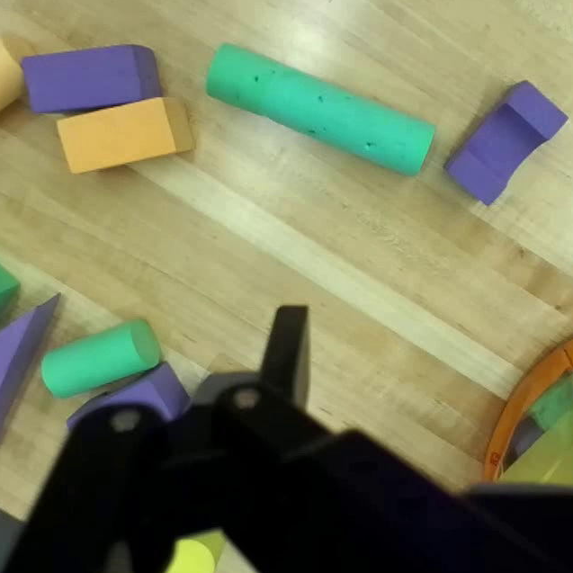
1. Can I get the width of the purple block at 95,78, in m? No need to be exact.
0.04 m
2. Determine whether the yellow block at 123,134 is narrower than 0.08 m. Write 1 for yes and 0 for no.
1
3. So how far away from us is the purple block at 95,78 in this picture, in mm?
442 mm
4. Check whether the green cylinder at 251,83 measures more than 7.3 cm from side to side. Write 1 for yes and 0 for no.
0
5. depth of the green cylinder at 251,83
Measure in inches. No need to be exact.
17 in
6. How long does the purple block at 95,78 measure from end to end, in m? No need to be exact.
0.09 m
